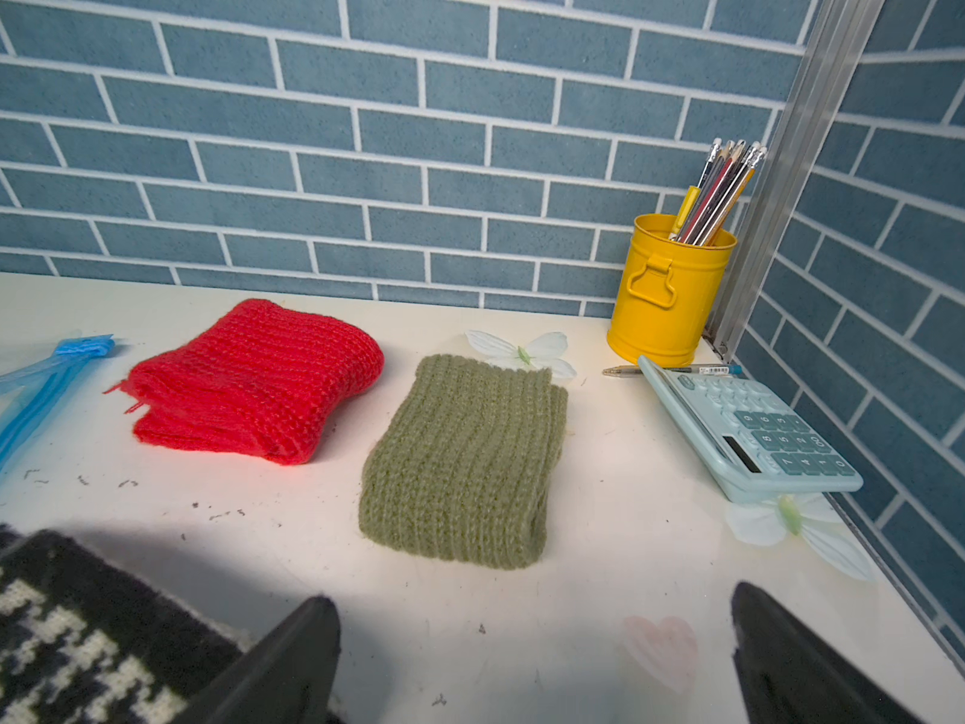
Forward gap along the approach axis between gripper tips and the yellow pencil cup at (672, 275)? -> Approx. 29.7 cm.
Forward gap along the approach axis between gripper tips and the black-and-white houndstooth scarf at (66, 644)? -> Approx. 2.1 cm.
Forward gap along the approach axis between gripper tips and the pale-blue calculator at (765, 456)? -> Approx. 17.3 cm.
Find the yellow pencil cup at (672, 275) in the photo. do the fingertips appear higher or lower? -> In the photo, the fingertips appear lower than the yellow pencil cup at (672, 275).
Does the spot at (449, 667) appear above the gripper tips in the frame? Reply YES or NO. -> NO.
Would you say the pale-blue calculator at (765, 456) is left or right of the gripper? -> Going by the photo, right.
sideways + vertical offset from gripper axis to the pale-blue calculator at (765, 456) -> Move 17.2 cm right and 9.1 cm down.
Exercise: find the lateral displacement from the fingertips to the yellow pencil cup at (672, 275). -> I'd say 13.1 cm right.
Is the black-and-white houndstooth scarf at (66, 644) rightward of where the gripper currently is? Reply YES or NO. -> NO
